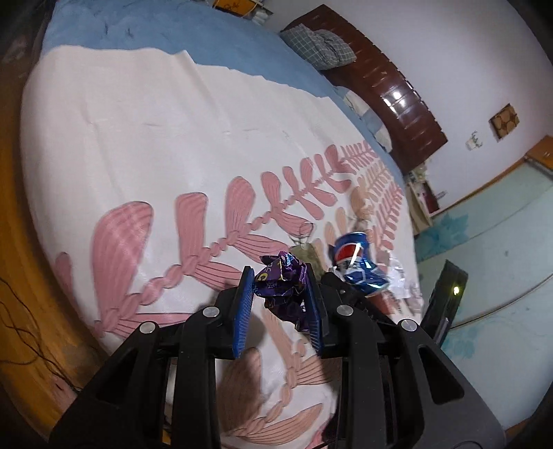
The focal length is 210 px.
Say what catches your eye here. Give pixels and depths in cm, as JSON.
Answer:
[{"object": "crumpled purple wrapper", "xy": [283, 286], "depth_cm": 10.3}, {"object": "bedspread", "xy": [172, 137], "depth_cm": 18.0}, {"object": "headboard", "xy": [390, 86], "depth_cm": 136.9}]

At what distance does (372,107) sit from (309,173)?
1604 millimetres

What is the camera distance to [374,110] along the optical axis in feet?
4.885

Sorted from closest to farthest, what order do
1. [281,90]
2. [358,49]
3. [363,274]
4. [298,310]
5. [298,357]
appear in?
1. [298,310]
2. [298,357]
3. [363,274]
4. [281,90]
5. [358,49]

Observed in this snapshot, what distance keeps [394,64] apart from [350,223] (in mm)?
1921

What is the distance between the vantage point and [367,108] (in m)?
1.400

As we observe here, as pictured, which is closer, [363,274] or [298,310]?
[298,310]

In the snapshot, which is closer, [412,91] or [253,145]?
[253,145]

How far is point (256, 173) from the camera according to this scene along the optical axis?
0.261 m

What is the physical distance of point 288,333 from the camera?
0.160 meters

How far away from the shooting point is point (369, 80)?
4.584 ft

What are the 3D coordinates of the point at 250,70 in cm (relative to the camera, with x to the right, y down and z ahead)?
(-7.0, -41.1, 47.1)

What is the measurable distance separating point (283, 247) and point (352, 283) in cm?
10.7

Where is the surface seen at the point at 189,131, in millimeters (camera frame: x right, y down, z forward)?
(-95, -99, 204)

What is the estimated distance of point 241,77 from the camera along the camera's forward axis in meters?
0.408

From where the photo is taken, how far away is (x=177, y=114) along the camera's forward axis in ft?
0.659

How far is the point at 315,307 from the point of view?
0.263 feet

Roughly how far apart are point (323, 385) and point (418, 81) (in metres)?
2.190
